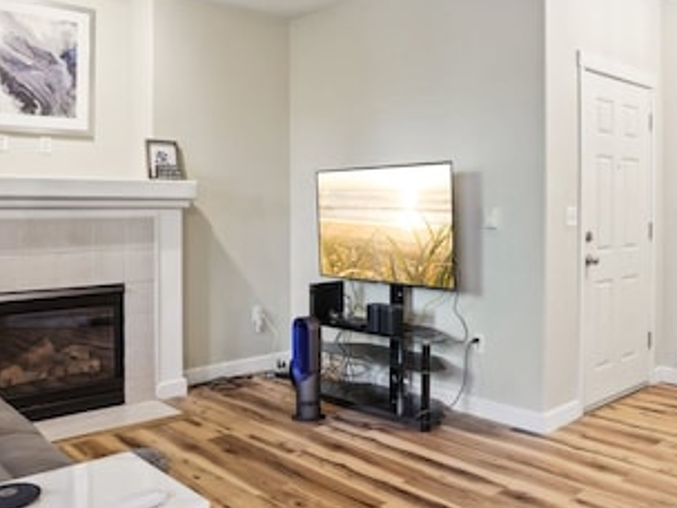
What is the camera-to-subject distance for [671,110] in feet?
14.5

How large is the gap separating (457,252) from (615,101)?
1345mm

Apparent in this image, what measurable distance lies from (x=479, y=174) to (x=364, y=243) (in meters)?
0.87

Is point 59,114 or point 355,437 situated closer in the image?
point 355,437

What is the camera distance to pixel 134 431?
387 centimetres

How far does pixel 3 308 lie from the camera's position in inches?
154

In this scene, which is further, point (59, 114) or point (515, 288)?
point (59, 114)

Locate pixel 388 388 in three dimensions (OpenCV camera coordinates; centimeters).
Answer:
(32, 82, 433)

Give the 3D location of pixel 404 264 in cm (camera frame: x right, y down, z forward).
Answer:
(40, 5, 409)

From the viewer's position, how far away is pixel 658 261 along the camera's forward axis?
4.51m

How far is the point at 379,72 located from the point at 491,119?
968 millimetres

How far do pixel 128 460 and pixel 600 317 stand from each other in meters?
3.19

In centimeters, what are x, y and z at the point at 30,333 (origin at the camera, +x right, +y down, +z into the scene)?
(-173, 43, 405)

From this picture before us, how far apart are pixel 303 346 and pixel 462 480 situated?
121 cm

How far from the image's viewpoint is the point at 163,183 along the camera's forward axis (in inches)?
169

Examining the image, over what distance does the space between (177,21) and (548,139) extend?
2601 millimetres

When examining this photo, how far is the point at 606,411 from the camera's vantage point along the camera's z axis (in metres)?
4.00

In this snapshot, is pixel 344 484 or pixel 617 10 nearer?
pixel 344 484

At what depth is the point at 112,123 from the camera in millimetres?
4678

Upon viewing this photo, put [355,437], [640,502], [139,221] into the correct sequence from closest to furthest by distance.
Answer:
1. [640,502]
2. [355,437]
3. [139,221]

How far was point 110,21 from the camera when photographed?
15.2ft

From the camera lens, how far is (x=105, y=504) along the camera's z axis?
1.31 metres

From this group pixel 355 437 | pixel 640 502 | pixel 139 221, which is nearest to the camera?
pixel 640 502
